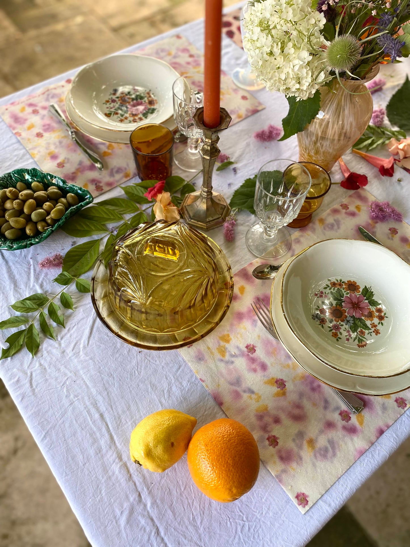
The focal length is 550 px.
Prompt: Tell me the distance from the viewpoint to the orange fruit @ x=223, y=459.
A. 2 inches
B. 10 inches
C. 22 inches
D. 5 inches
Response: C.

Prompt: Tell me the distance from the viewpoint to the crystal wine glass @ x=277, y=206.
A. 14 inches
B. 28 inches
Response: B.

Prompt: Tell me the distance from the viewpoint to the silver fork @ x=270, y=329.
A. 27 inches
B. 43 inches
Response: A.

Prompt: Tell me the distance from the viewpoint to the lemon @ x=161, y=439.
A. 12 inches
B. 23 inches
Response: B.

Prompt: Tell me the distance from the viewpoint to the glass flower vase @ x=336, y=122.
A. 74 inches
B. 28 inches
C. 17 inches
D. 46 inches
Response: B.

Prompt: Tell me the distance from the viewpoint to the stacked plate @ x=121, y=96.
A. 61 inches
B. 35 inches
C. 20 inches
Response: B.

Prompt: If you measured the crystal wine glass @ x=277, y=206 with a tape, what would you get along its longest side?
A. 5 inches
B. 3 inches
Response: A.

